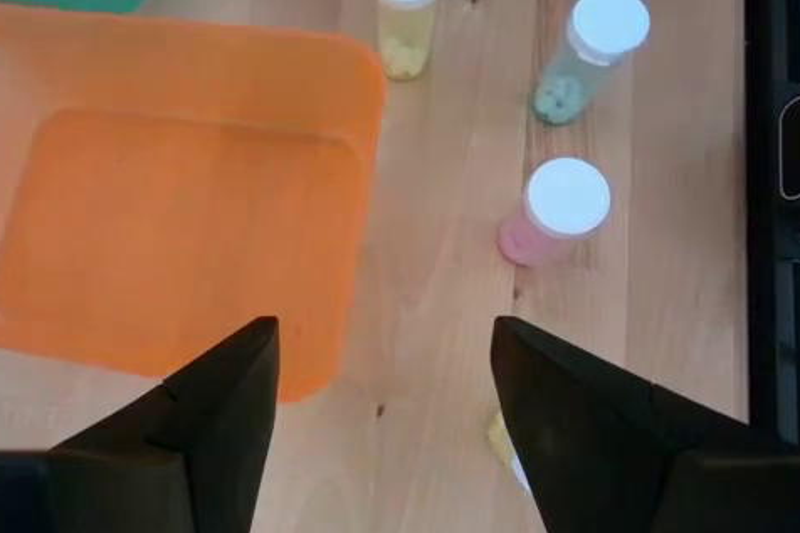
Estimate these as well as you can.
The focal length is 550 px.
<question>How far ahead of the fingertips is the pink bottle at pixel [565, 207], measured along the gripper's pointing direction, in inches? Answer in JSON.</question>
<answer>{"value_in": 3.0}</answer>
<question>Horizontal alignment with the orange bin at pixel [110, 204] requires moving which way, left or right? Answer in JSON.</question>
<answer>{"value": "left"}</answer>
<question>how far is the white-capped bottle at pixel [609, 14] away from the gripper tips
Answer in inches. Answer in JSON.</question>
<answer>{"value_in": 6.3}</answer>
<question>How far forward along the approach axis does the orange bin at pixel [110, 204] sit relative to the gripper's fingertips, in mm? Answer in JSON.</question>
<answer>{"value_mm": 155}</answer>
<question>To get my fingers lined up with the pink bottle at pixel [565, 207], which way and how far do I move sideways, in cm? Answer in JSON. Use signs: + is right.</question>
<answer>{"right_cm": 6.6}</answer>
